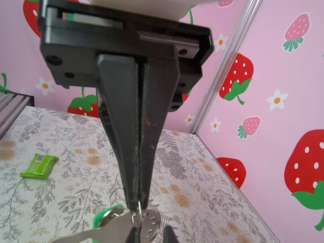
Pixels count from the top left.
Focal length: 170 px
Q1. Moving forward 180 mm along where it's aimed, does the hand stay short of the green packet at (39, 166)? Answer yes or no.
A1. Yes.

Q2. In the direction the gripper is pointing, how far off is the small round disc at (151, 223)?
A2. 20 mm.

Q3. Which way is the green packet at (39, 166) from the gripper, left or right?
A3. Left.

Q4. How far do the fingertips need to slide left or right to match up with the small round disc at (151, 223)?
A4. Right 2 mm.

